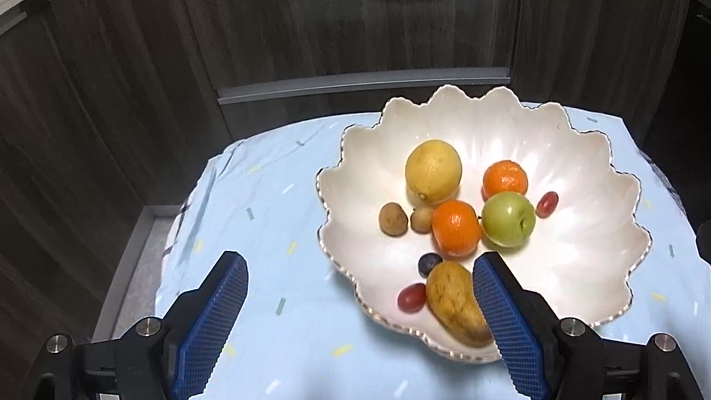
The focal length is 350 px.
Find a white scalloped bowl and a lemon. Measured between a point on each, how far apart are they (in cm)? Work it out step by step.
White scalloped bowl: at (581, 277), depth ≈ 24.7 cm
Lemon: at (434, 172), depth ≈ 30.3 cm
Gap in the image plane ≈ 15.3 cm
Depth gap = 30.3 - 24.7 = 5.6 cm
Distance = √(gap in the image plane² + depth gap²) = √(15.3² + 5.6²) = 16.3 cm
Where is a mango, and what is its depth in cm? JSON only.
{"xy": [452, 305], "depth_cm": 21.8}
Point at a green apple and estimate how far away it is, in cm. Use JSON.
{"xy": [507, 218], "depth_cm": 26.3}
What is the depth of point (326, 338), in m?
0.252
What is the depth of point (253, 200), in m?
0.362
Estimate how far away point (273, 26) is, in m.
0.571
